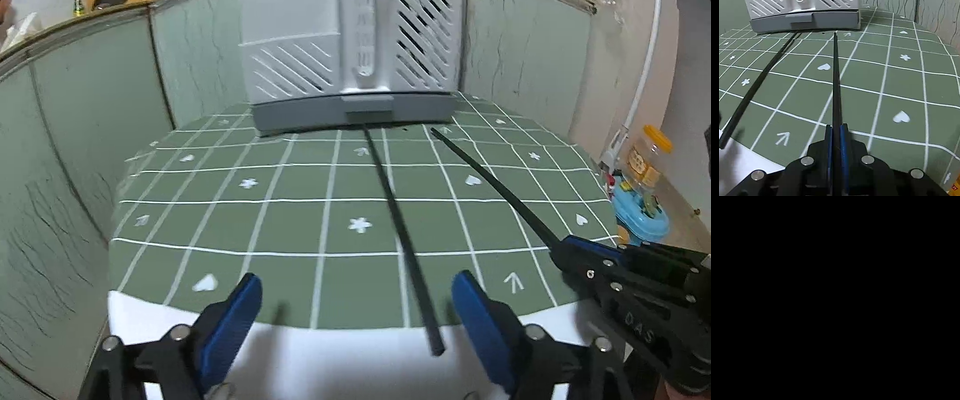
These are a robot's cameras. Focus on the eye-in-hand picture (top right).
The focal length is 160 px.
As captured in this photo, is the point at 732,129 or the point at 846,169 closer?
the point at 846,169

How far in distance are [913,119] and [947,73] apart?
9.4cm

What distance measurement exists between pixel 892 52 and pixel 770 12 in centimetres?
24.9

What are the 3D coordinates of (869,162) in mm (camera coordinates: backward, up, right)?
(-79, -34, 16)

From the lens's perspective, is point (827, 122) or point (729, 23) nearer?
point (827, 122)

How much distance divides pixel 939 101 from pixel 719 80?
305mm

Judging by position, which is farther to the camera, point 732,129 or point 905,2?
point 905,2

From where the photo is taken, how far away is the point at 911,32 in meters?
0.268

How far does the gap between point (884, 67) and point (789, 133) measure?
134mm

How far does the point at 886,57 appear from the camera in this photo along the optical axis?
0.673 ft

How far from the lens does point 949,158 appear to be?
4.24 inches

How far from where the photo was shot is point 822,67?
19.7 centimetres

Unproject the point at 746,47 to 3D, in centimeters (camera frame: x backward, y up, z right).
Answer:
(-26.9, 10.1, -18.6)

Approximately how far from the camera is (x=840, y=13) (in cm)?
25.0

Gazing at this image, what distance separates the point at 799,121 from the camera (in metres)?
0.144

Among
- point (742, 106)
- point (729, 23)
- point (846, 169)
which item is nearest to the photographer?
point (846, 169)

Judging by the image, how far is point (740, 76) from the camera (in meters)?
0.201

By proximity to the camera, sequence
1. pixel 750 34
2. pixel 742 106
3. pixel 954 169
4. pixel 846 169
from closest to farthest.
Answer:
pixel 846 169, pixel 954 169, pixel 742 106, pixel 750 34

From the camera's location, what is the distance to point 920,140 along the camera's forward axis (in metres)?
0.120

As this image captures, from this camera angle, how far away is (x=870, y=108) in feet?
0.489

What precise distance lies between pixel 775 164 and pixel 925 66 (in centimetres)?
20.6

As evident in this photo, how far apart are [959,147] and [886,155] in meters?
0.077

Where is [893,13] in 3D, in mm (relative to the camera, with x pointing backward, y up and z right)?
(-351, 215, 141)
